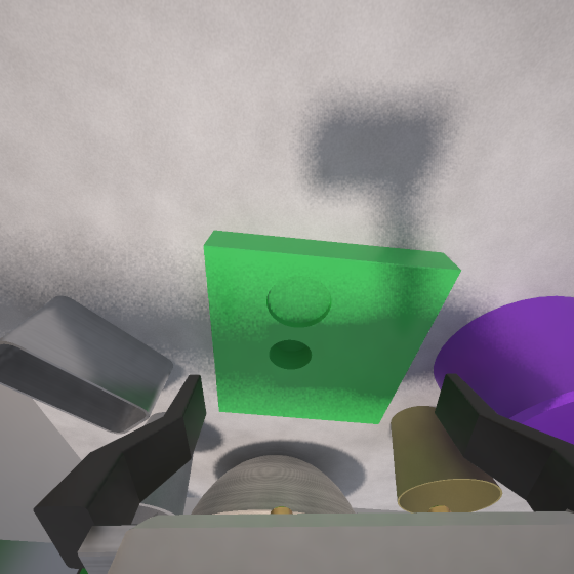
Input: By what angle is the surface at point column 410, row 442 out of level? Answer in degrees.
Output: 78°.
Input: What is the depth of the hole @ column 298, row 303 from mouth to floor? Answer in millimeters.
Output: 3 millimetres.
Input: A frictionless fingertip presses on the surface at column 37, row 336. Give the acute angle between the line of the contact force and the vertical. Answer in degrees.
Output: 90°.
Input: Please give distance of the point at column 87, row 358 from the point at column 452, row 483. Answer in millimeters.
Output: 241 millimetres.
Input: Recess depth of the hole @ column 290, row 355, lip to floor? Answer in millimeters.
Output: 13 millimetres.
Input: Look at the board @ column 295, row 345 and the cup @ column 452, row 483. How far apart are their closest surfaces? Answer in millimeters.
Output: 20 millimetres.
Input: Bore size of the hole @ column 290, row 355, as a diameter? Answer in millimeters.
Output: 23 millimetres.
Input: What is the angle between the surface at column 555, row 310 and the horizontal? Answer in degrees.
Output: 90°.
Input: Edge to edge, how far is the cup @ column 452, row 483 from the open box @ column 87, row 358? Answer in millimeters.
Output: 152 millimetres.
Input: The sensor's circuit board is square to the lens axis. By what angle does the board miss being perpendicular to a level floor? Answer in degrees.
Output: 56°.
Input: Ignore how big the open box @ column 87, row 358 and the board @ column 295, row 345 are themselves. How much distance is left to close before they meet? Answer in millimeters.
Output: 32 millimetres.
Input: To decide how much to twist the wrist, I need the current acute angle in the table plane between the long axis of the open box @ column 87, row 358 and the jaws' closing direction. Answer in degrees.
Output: 48°.
